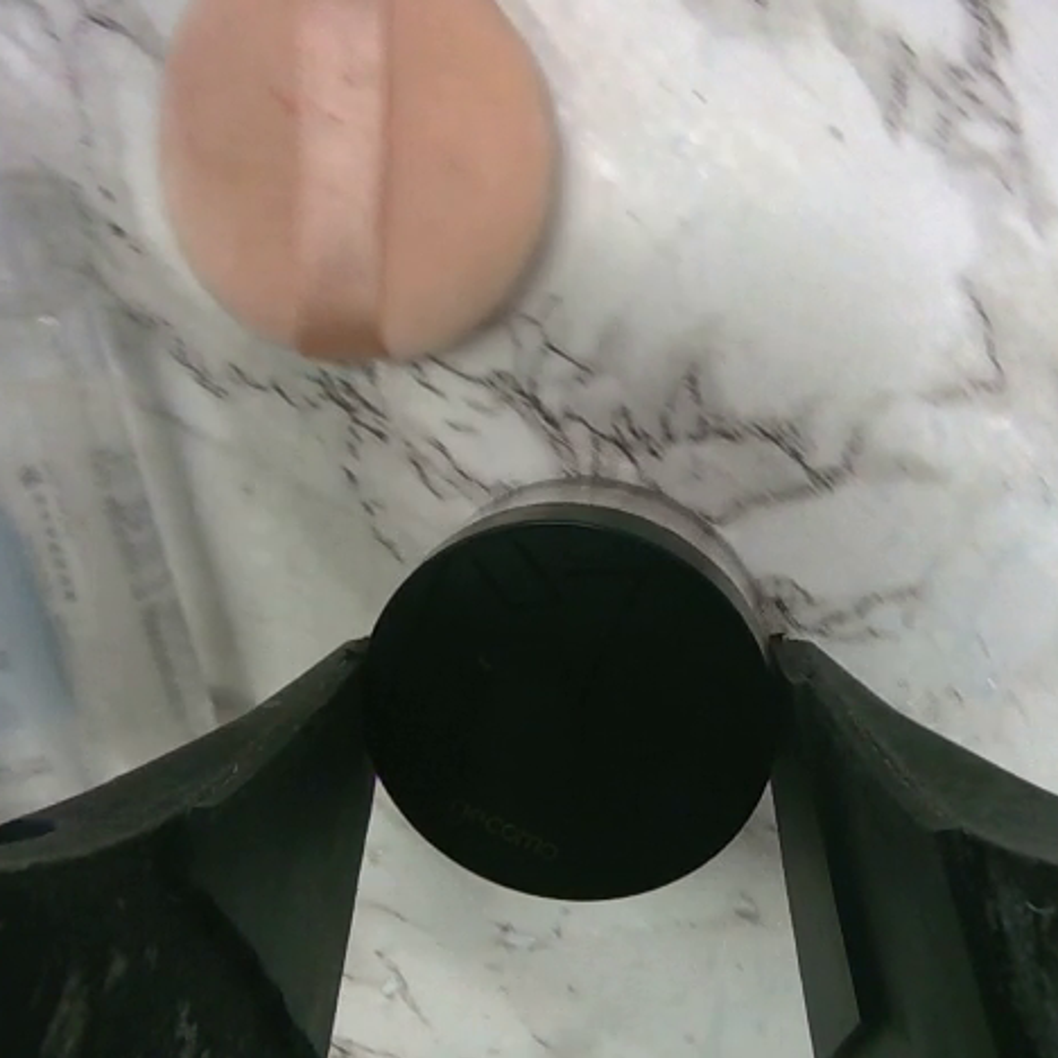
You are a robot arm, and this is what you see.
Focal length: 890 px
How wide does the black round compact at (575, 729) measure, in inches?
approximately 2.3 in
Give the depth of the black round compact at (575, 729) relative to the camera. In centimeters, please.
approximately 12.7 cm
